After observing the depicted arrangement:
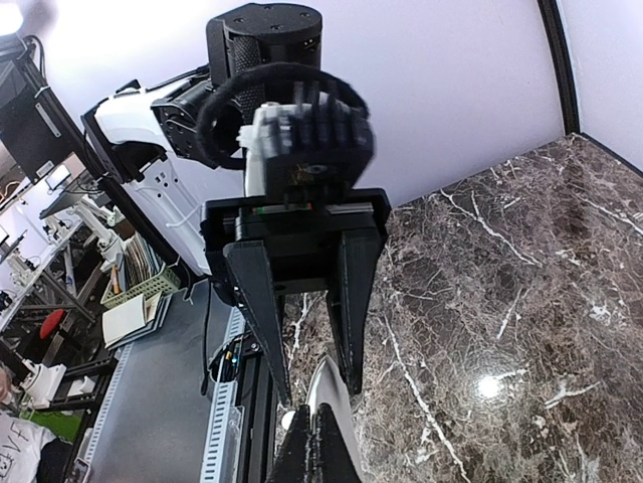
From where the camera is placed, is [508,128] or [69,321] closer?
[508,128]

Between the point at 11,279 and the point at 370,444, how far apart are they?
11.158 feet

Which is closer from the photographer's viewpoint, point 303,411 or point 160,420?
point 303,411

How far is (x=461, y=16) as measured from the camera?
19.91 inches

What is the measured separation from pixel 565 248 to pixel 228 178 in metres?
0.63

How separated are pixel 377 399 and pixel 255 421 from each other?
7.26 inches

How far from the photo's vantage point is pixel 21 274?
92.64 inches

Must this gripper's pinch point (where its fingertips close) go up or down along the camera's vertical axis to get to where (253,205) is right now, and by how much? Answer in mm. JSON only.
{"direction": "up", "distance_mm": 71}

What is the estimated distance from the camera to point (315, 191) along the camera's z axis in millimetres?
175

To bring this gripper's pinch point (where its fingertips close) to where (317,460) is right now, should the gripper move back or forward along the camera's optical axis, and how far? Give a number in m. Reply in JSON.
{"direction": "back", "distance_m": 0.027}

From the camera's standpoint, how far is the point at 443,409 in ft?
1.14

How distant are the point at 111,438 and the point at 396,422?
58.3 centimetres

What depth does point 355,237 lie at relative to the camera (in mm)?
170

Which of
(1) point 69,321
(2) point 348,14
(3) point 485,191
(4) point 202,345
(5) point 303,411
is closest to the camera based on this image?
(5) point 303,411

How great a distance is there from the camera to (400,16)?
51.4 cm

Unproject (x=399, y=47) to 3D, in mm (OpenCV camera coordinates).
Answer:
(160, -354, 548)

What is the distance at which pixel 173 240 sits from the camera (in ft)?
2.65

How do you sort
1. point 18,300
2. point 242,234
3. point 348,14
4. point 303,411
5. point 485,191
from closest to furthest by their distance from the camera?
point 303,411 < point 242,234 < point 348,14 < point 485,191 < point 18,300

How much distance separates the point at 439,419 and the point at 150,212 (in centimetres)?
72.9

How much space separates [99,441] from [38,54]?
84.2 centimetres

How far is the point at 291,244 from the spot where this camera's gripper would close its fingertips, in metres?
0.09

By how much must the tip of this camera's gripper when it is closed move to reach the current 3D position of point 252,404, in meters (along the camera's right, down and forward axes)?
(-0.091, 0.195, 0.390)

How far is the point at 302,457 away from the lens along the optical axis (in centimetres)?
6.6

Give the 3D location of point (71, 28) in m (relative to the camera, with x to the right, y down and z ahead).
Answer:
(-0.486, -0.431, 0.486)

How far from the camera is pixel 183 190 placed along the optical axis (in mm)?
485

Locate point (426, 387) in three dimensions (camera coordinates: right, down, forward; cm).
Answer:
(14.0, 17.8, 38.1)
